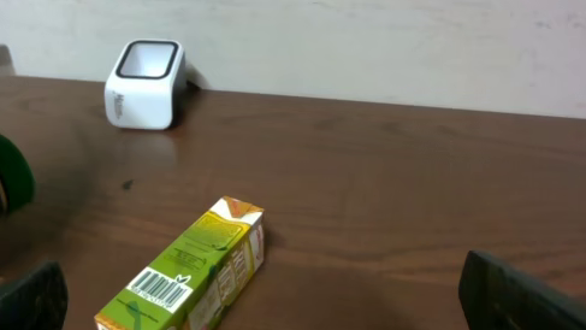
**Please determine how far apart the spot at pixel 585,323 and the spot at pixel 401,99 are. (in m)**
Around 0.548 meters.

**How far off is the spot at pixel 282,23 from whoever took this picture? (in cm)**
It's roughly 54.4 centimeters from the lens.

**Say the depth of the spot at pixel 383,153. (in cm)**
47.6 centimeters from the camera.

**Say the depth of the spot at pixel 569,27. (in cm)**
Close to 51.6 centimeters.

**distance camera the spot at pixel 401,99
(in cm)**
Around 58.9 centimeters.

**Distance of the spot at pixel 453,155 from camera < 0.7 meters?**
Yep.

